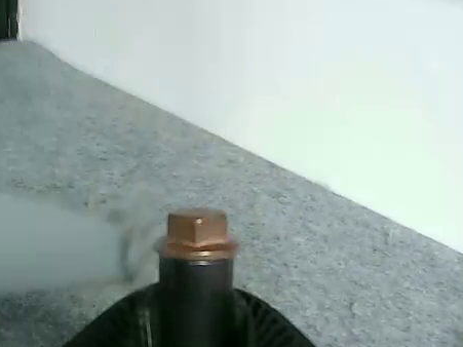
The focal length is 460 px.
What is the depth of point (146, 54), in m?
0.576
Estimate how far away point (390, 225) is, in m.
0.455
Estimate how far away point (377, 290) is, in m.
0.361
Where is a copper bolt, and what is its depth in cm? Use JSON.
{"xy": [198, 232], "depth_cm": 11.2}
